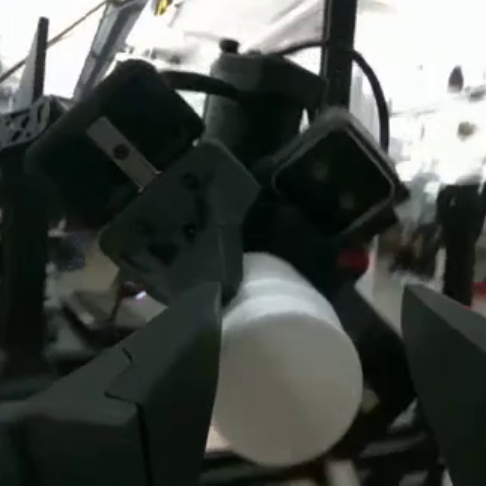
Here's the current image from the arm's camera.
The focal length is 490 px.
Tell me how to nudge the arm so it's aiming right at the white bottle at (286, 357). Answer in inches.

left: 0.2 inches / down: 0.6 inches

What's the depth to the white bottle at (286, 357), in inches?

4.7 inches

